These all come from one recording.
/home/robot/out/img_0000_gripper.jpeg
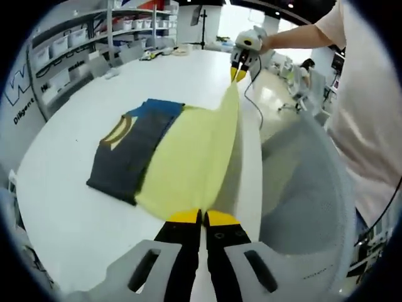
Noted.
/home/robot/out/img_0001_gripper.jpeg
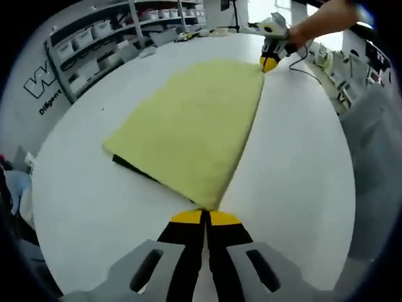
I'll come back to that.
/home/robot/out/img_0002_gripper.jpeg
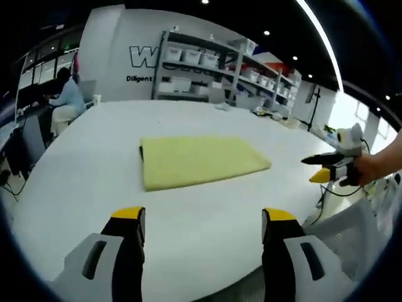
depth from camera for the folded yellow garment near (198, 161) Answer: 35 cm
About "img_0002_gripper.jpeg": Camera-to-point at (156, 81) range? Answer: 190 cm
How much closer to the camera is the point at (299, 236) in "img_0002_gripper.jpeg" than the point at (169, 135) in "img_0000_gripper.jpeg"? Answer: 29 cm
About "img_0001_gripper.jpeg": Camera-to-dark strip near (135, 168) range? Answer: 16 cm
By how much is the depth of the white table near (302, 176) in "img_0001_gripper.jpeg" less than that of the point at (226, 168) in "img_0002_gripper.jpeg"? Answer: 22 cm
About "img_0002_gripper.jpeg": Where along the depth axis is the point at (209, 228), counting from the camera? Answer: 19 cm
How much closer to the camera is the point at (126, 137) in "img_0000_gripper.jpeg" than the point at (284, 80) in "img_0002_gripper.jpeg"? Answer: 297 cm
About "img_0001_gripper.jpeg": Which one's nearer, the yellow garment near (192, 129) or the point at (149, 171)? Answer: The point at (149, 171)
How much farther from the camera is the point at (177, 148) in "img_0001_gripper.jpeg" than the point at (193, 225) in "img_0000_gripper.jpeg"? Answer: 9 cm
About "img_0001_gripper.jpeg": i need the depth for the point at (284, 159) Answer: 15 cm
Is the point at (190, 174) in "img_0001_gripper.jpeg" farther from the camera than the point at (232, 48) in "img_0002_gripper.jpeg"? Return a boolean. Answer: False
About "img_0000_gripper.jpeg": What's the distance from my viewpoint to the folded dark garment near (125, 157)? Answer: 29 cm
